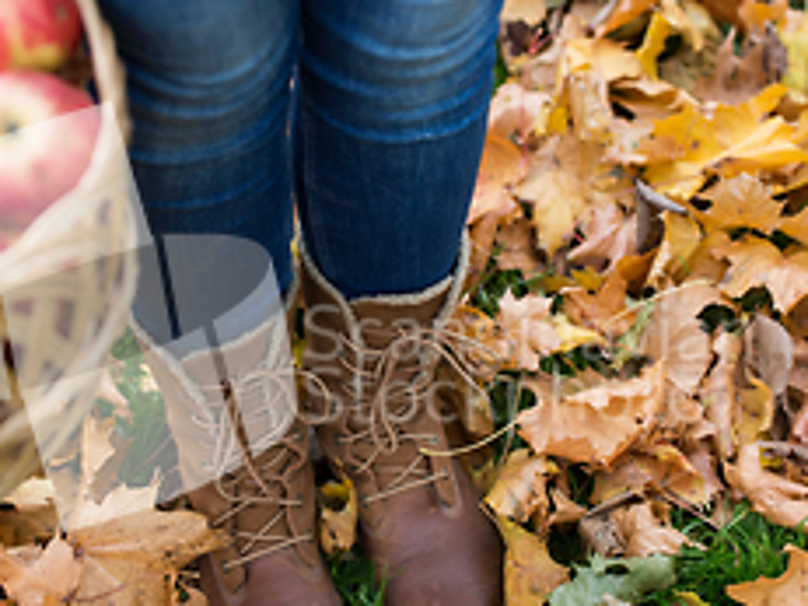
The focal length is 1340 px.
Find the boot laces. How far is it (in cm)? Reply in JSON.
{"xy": [257, 467], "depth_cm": 84.9}
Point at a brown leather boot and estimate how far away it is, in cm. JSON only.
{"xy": [260, 520], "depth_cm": 86.9}
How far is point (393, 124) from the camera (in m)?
0.696
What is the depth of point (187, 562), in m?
0.873
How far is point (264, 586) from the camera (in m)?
0.870
